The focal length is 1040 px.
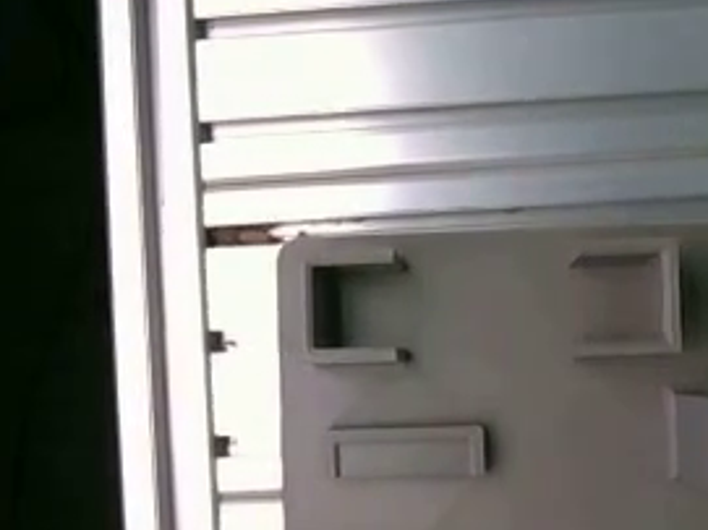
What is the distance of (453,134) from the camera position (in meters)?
0.392

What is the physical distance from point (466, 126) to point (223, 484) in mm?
163

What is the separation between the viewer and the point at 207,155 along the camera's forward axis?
1.325ft

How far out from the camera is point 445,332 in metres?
0.380

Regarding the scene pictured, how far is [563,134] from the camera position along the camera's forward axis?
387mm

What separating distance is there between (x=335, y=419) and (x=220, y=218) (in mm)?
88

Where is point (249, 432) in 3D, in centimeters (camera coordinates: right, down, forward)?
(-3.9, 6.4, 39.3)

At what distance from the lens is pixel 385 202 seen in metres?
0.394

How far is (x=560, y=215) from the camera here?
15.14 inches

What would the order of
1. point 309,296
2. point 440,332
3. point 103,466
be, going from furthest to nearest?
point 103,466, point 440,332, point 309,296

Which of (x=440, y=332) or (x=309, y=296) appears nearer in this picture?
(x=309, y=296)

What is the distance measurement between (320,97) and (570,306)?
0.123 metres

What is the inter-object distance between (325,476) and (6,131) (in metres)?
1.014

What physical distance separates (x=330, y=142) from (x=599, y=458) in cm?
15.5

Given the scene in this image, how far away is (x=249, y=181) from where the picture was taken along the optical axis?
40.2 cm

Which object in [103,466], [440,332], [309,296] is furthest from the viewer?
[103,466]

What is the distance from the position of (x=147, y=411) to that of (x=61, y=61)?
0.970m

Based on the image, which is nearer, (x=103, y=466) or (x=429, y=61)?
(x=429, y=61)

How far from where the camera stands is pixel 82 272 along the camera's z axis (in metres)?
1.254

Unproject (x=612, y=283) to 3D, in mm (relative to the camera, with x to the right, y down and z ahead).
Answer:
(94, 7, 372)

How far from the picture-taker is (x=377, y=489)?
0.374 m

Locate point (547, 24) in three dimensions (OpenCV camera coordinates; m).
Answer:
(0.073, -0.089, 0.391)
